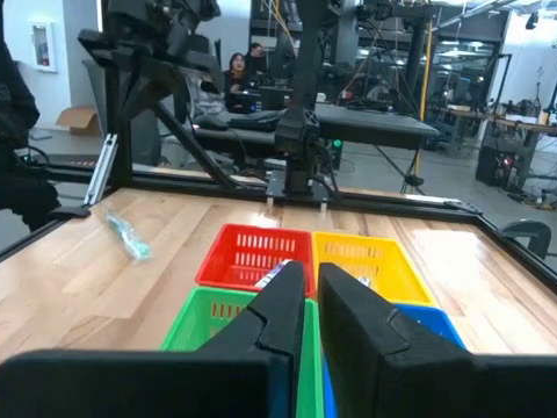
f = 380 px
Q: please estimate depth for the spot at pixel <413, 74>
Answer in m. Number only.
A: 1.286
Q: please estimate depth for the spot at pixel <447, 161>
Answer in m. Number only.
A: 5.375
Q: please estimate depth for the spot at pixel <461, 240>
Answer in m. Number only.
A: 0.658
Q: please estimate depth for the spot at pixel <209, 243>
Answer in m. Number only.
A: 0.561
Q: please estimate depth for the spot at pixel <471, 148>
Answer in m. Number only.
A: 4.761
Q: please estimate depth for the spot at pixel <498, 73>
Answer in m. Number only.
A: 4.434
